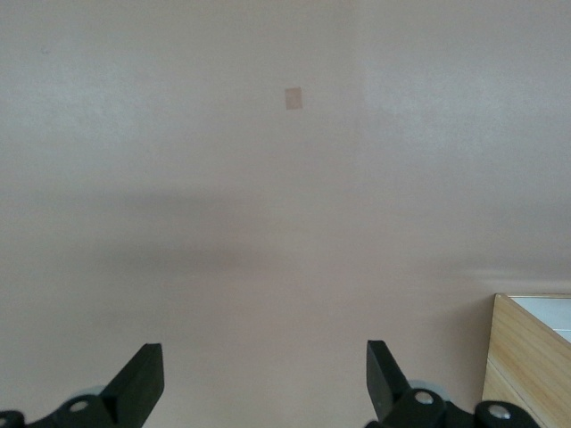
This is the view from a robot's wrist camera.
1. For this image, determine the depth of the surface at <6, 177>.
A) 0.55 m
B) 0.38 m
A)
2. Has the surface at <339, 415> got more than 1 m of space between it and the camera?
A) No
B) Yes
A)
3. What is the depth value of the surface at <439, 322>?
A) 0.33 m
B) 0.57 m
B)
